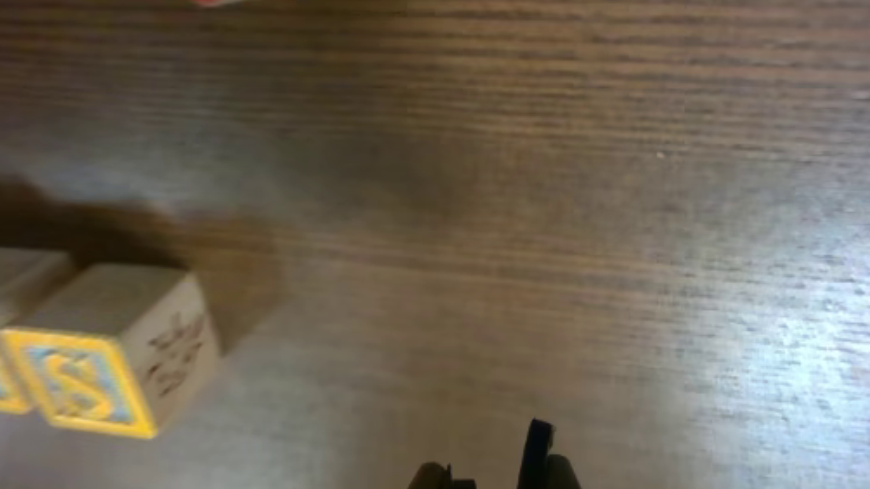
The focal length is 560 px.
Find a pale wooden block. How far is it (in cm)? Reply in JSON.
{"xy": [113, 349], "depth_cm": 12.1}
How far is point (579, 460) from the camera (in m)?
0.155
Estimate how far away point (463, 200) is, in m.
0.120
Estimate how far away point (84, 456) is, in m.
0.201
